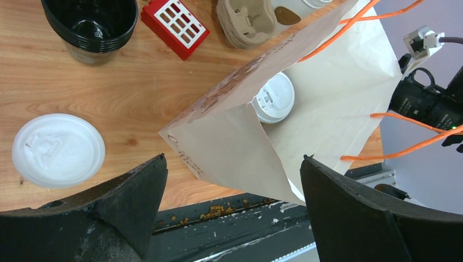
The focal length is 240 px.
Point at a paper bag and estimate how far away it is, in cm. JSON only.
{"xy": [242, 155], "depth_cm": 22.1}
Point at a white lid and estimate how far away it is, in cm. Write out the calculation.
Pixel: (58, 144)
Endpoints: (58, 113), (58, 187)
Span in the image = 187 - 113 = 74 px
Actual span ≈ 9.2 cm
Distance from the camera = focal length × actual span / span in the image = 240 × 9.2 / 74 = 29.8 cm
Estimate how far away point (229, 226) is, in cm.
44.7
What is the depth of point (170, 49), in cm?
41.3
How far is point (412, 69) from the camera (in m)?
0.373
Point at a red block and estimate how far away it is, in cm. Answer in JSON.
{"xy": [167, 17], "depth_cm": 38.2}
